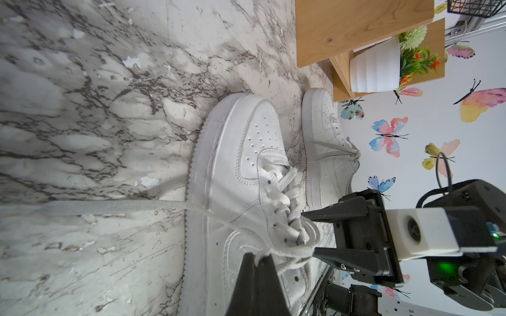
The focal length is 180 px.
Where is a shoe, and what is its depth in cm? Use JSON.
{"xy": [243, 174], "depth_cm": 16.4}
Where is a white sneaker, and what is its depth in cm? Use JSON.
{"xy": [332, 156], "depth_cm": 39.1}
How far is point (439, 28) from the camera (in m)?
0.49
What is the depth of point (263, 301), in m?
0.06
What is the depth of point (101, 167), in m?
0.12
